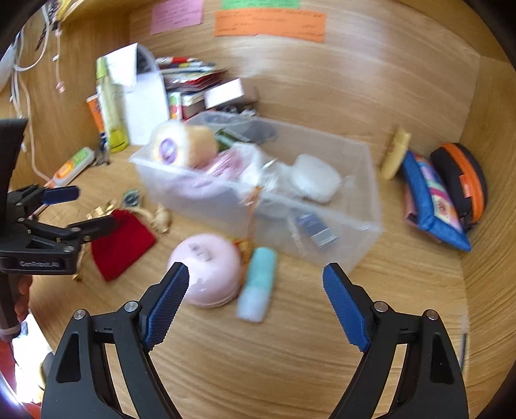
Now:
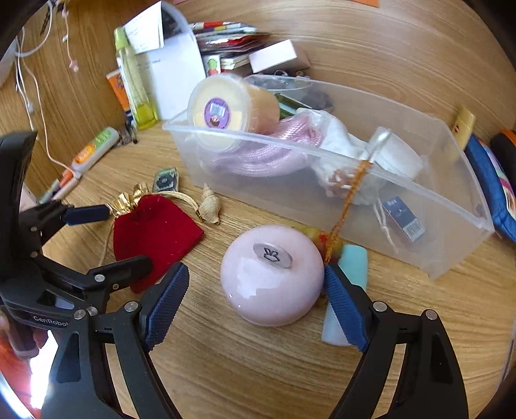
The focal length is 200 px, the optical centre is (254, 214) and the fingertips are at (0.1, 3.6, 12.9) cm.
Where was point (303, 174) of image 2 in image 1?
[227, 196]
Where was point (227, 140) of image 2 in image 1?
[173, 171]
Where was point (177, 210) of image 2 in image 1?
[137, 222]
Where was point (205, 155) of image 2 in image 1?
[159, 181]
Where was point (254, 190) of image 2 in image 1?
[195, 208]
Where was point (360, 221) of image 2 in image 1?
[274, 231]
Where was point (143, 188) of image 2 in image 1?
[114, 204]
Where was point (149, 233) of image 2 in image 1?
[117, 239]
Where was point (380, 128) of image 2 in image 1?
[302, 155]
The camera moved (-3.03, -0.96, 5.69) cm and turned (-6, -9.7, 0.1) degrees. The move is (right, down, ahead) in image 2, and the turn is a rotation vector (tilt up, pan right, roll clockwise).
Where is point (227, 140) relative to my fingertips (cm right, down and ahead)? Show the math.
Match in image 1: (173, 171)
Lens distortion: too large to triangulate
Depth by eye ≈ 12.3 cm
Right of the camera ≈ -1.8 cm
Down from the camera ≈ -4.8 cm
Offset = (right, down, depth) − fingertips = (-1.8, -4.8, 12.3) − (0.1, 3.6, 12.9) = (-1.9, -8.4, -0.6) cm
Between the fingers? no
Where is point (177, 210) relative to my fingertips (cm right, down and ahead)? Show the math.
Match in image 1: (137, 222)
Lens distortion: too large to triangulate
Depth by eye ≈ 16.6 cm
Right of the camera ≈ -6.8 cm
Down from the camera ≈ -0.3 cm
Offset = (right, down, depth) − fingertips = (-6.8, -0.3, 16.6) − (0.1, 3.6, 12.9) = (-6.9, -3.9, 3.7) cm
Between the fingers? no
